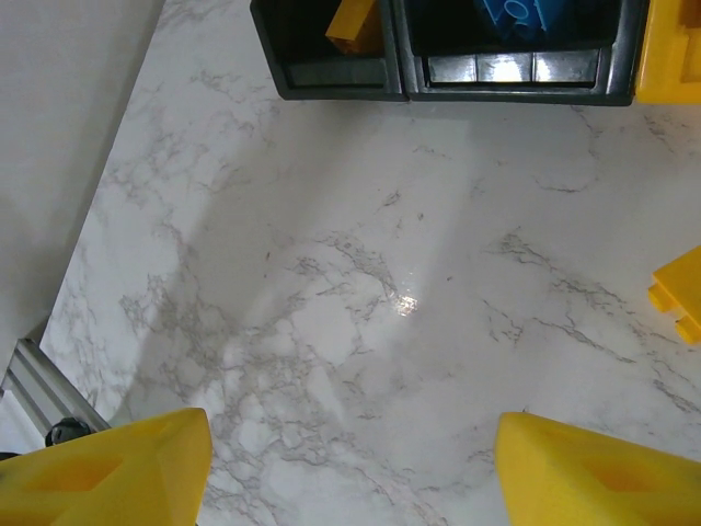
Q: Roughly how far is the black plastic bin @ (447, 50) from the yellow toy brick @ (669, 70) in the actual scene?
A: 0.105 meters.
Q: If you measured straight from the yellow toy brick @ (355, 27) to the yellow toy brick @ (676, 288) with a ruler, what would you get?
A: 0.251 meters.
